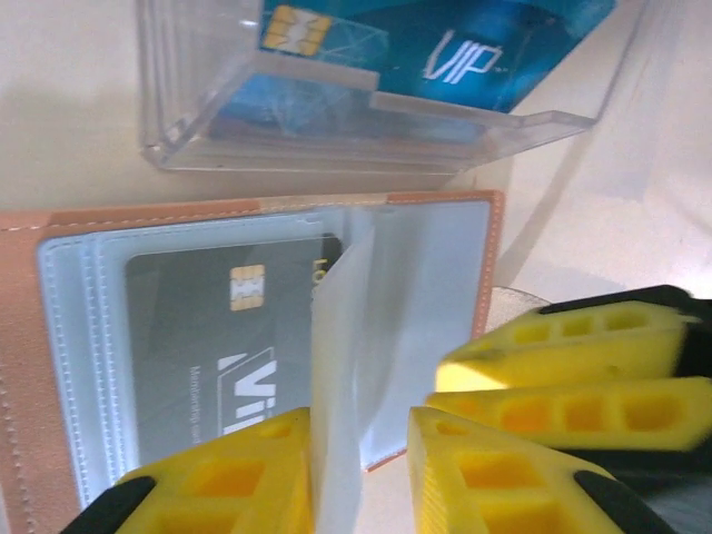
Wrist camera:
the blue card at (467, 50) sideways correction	0.024 metres right
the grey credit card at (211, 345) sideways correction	0.038 metres left
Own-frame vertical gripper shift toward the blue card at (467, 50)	Up
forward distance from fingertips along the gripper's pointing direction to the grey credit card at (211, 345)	0.021 metres
